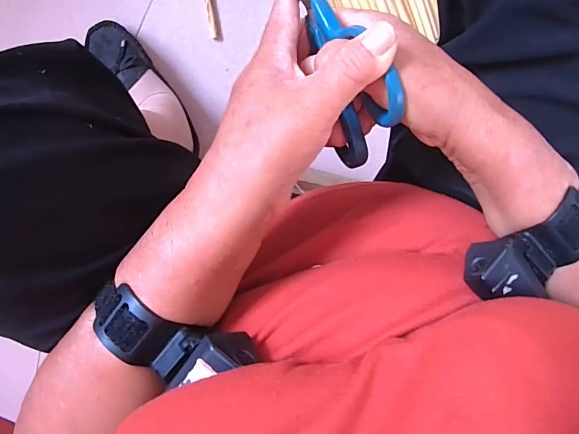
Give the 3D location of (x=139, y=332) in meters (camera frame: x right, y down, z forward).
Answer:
(-0.078, 0.061, 0.215)

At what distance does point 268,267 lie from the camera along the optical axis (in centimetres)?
28.5

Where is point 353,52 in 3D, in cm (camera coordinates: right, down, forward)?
(3.0, -7.6, 19.3)

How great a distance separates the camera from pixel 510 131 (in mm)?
213

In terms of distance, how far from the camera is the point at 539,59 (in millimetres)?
255

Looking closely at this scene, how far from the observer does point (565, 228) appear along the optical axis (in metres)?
0.22

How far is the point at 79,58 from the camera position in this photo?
0.25m

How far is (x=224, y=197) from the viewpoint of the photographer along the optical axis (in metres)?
0.21

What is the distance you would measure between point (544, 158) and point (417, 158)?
138 millimetres

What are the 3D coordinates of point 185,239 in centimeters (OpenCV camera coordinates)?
(-5.0, 1.1, 21.0)

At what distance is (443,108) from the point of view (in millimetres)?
212

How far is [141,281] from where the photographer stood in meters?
0.22

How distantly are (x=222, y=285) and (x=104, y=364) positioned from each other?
8.3cm

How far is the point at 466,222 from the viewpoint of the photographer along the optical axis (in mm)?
304
